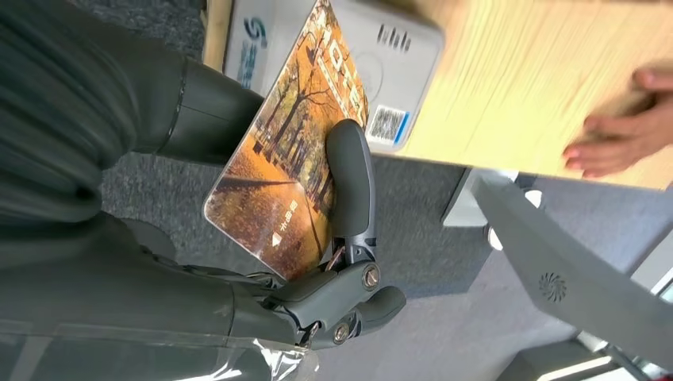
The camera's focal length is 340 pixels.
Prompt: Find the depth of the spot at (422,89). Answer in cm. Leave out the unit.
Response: 21.0

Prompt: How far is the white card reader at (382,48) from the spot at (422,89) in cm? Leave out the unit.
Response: 4.0

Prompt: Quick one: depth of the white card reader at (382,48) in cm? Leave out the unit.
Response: 18.6

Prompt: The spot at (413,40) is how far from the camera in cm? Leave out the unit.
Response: 19.1

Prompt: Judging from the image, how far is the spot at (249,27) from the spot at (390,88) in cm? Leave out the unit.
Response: 8.6

